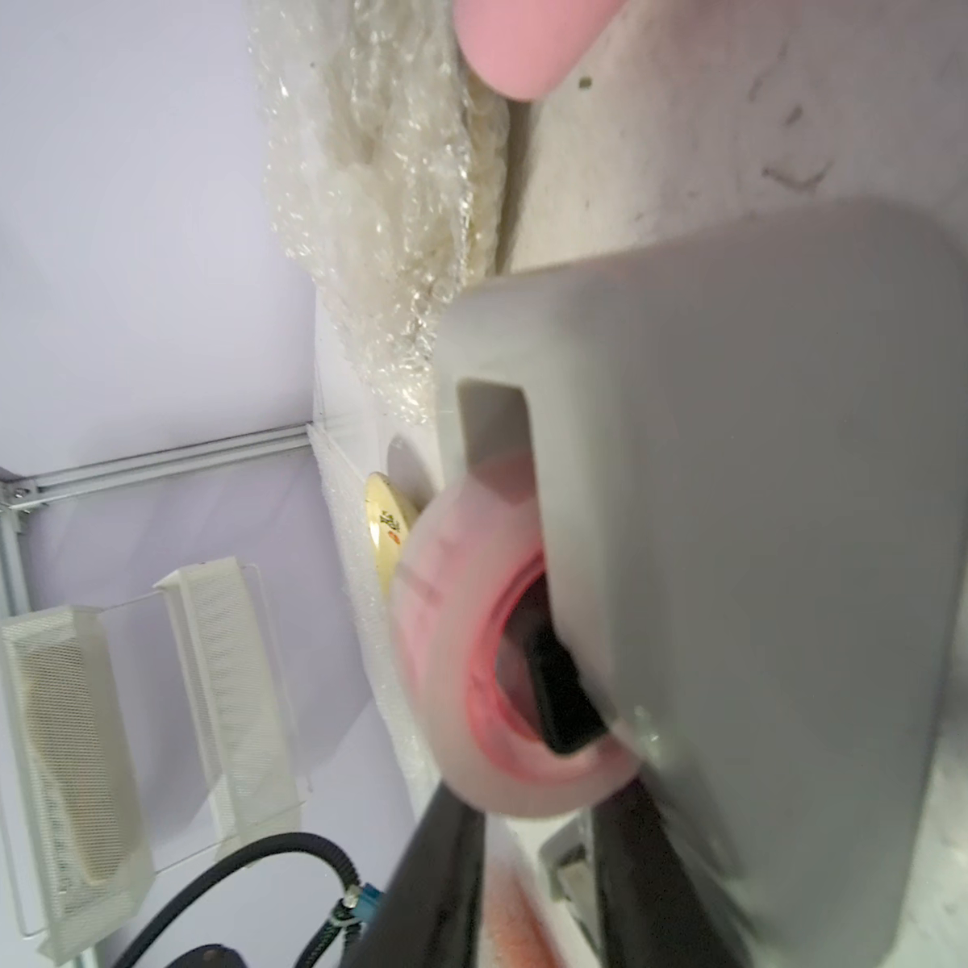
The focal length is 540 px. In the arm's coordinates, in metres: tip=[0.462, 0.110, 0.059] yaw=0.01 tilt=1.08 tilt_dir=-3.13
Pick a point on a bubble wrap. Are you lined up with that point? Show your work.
Bubble wrap: at (385, 166)
Spot straight below the gripper: (725, 690)
Gap right in the picture ≈ -0.103 m
Gap up in the picture ≈ 0.093 m
Picture right, in the arm's axes = (cos(yaw), sin(yaw)) = (cos(0.01), sin(0.01)) = (1.000, 0.010)
Picture up, in the arm's axes = (-sin(yaw), cos(yaw)) = (-0.010, 1.000)
Move = gap right × picture right + gap up × picture up = -0.103 × (1.000, 0.010) + 0.093 × (-0.010, 1.000) = (-0.104, 0.092) m
New position = tip + move = (0.462, 0.110) + (-0.104, 0.092) = (0.358, 0.202) m
Distance to move = √((-0.104)² + 0.092²) = 0.139 m
Lined up (within 0.02 m)? 0.139 ≥ 0.02, so no
